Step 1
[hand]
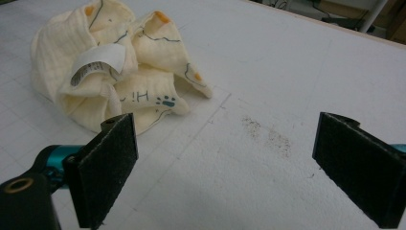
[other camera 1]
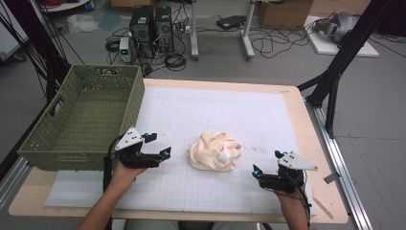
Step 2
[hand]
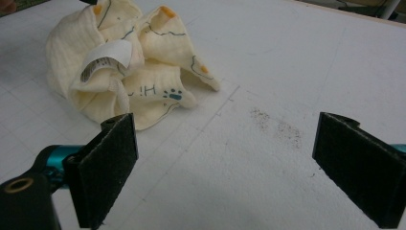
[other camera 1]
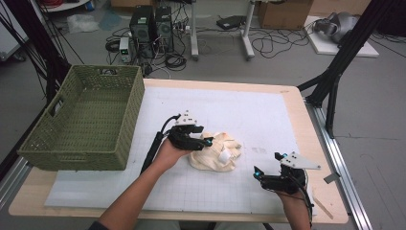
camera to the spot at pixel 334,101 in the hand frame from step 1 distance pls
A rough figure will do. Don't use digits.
twenty-three centimetres
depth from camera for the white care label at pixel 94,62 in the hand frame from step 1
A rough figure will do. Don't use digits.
fifteen centimetres
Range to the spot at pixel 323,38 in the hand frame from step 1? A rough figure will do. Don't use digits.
thirty-three centimetres
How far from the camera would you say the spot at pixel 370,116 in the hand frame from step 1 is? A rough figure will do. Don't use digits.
twenty-two centimetres
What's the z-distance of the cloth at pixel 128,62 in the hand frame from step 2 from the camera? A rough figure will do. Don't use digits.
sixteen centimetres
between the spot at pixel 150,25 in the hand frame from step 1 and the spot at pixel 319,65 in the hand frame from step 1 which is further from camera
the spot at pixel 319,65 in the hand frame from step 1
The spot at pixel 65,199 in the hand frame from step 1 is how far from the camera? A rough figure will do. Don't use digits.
fourteen centimetres
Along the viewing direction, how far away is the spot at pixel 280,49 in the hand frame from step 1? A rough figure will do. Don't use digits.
twenty-nine centimetres
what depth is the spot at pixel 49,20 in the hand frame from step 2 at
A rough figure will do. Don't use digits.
thirty-three centimetres
